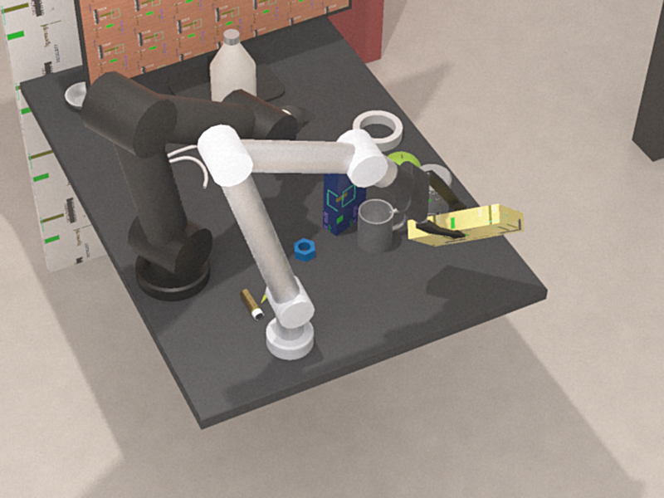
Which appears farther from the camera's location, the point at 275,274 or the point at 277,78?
the point at 277,78

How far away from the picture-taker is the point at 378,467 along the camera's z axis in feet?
10.17

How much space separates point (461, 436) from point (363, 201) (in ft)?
2.28

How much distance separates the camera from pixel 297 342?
2516mm

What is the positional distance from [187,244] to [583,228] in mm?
1414

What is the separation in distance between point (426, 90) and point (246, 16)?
3.760ft

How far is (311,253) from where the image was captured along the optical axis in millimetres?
2695

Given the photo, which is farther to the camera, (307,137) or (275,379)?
(307,137)

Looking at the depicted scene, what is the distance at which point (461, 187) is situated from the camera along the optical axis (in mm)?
2852

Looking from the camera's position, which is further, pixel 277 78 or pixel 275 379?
pixel 277 78

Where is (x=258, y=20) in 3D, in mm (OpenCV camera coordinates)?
(-155, -481, 2971)

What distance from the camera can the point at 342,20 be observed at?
392.0 cm

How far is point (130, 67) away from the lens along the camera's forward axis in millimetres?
2877

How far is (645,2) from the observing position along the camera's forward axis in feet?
14.14

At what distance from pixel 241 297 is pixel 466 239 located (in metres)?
0.43

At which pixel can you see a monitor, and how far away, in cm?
(185, 36), 289.8 cm

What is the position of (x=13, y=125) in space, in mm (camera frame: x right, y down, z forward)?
(-871, -337, 3866)

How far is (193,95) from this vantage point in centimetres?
302.1
